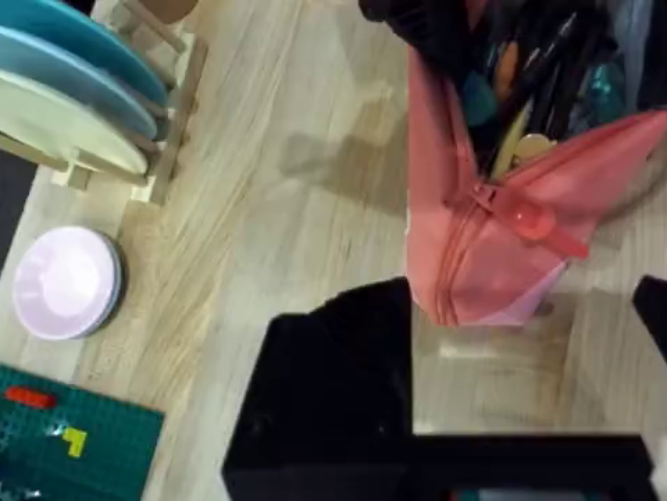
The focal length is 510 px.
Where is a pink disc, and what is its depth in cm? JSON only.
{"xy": [66, 277], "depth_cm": 35.7}
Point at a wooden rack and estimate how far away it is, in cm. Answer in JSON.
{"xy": [179, 74], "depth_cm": 36.0}
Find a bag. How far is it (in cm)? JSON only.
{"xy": [498, 234], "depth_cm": 23.6}
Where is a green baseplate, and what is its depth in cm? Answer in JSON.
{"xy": [18, 447], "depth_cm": 34.5}
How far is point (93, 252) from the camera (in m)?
0.352
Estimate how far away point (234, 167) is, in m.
0.358
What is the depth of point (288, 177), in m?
0.349
